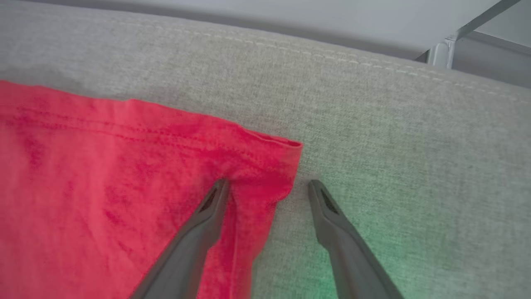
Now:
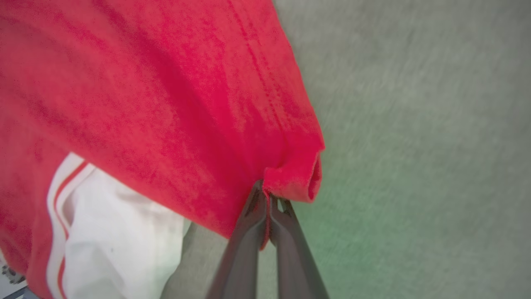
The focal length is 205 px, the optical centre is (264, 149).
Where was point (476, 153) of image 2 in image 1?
out of view
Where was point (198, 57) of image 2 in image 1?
out of view
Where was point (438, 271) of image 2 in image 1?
out of view
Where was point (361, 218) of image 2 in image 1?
out of view
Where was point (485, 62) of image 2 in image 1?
out of view
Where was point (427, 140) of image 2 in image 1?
out of view
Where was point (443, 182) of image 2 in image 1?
out of view
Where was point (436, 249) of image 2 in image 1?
out of view
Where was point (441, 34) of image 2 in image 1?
out of view
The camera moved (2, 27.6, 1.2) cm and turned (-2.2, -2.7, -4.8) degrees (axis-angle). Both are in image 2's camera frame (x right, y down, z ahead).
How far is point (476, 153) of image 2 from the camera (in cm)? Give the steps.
Match in image 1: out of view, so can't triangulate
Depth by eye ≈ 10.1 cm
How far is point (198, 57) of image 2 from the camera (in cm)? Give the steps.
Match in image 1: out of view, so can't triangulate
Depth by eye ≈ 9.9 cm
